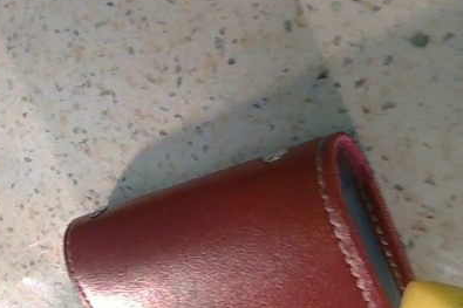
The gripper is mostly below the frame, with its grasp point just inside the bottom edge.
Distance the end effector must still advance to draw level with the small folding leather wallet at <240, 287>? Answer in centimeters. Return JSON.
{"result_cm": 2.0}

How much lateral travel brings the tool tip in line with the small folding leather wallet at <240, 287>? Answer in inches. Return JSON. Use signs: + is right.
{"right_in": 0.6}

